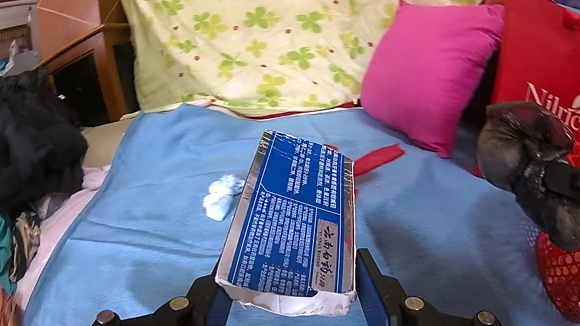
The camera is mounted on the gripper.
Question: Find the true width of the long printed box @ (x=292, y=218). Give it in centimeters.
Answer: 5.6

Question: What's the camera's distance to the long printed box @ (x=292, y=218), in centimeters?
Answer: 11.2

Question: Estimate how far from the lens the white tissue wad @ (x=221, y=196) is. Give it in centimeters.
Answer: 37.0

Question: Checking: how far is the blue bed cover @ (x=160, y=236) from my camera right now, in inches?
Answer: 13.4

